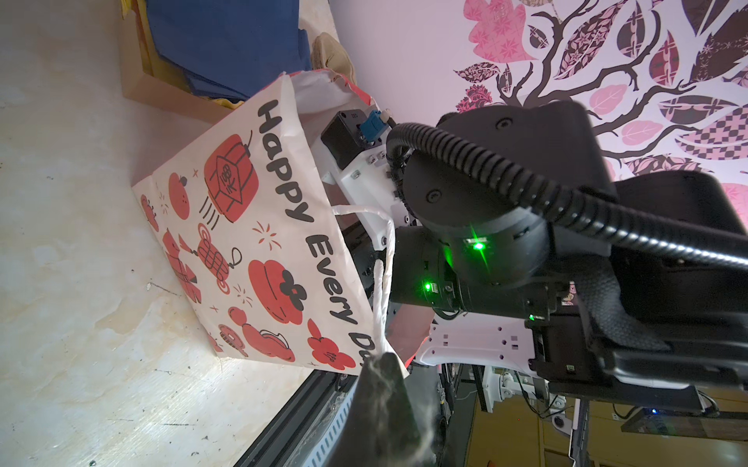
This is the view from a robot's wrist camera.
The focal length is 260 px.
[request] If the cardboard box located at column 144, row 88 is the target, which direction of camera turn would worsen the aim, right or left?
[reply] Right.
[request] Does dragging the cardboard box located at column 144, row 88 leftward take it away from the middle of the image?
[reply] Yes.
